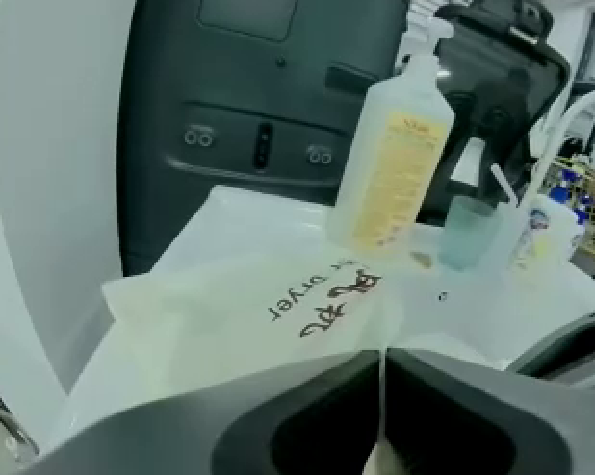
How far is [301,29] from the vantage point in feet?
1.456

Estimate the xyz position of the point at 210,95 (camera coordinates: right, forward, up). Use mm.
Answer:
(-158, 477, 237)

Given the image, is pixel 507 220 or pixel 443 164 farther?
pixel 443 164

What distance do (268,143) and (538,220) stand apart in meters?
0.489

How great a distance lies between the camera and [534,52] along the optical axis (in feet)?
1.891

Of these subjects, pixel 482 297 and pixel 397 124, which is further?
pixel 482 297

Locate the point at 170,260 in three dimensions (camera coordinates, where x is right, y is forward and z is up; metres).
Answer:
(-0.119, 0.278, -0.022)

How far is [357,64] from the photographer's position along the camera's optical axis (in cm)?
49.8

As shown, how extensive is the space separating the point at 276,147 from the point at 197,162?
14.5 centimetres

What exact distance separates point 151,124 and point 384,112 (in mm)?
412

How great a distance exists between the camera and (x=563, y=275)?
0.405 m

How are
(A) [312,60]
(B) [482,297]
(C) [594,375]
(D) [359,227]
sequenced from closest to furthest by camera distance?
(C) [594,375], (D) [359,227], (B) [482,297], (A) [312,60]

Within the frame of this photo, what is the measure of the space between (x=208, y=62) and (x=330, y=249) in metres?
0.371

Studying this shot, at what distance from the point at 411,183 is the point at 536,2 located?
85.1 cm

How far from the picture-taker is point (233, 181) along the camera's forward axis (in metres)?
0.555

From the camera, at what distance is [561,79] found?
1.970 ft

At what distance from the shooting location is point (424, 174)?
0.307 meters

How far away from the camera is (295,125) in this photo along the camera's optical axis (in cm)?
53.3

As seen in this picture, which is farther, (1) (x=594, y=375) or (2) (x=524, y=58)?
(2) (x=524, y=58)

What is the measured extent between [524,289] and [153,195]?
2.210 feet

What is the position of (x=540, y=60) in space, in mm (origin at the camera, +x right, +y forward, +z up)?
(723, 591, 556)

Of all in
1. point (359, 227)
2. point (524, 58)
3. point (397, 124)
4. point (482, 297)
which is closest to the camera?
point (397, 124)

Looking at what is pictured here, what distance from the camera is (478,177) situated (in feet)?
2.681
